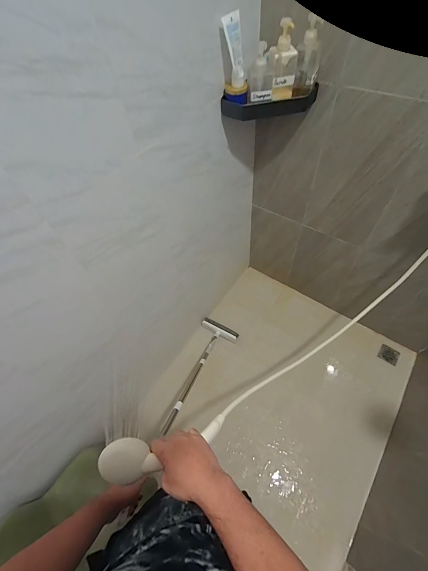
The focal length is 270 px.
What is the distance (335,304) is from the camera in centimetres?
151.7

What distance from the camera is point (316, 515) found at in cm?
110.0

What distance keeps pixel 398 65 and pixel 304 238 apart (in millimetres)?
722

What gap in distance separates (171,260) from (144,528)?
799mm

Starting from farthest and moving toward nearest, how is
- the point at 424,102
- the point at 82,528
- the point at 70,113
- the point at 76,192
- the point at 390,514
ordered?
the point at 390,514
the point at 424,102
the point at 76,192
the point at 70,113
the point at 82,528

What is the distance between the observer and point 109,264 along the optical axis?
79.8 cm

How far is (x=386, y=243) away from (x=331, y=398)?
77.6cm

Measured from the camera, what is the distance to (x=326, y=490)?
3.728 ft

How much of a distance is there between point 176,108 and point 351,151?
0.618m

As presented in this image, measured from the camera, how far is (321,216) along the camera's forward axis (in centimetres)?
118.3

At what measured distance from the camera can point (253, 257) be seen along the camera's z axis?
5.407ft

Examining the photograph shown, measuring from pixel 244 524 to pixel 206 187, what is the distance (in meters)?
0.947

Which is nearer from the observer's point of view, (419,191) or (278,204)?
(419,191)

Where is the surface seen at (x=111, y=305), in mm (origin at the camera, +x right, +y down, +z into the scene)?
(-341, 67, 886)

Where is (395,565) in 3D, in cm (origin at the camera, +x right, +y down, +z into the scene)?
(54.1, 83.7, 79.6)

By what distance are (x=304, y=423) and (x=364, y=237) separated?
2.987ft

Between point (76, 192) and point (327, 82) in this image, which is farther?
point (327, 82)

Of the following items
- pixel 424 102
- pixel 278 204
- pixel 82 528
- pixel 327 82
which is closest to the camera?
pixel 82 528

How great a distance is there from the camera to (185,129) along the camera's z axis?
77.9 cm

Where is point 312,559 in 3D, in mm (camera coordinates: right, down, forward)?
(381, 1059, 1032)

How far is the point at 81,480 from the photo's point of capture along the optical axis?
3.503 feet

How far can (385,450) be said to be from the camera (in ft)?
3.847

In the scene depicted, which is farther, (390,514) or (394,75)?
(390,514)
